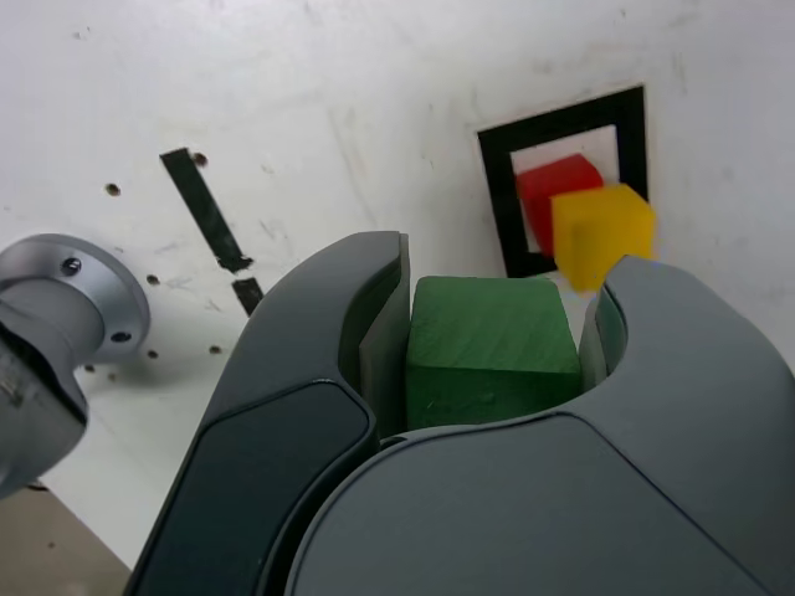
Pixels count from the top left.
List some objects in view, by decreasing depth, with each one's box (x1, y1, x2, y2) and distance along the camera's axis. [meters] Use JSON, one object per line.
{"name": "red cube", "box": [517, 154, 604, 257], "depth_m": 0.273}
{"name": "yellow cube", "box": [552, 184, 655, 291], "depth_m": 0.232}

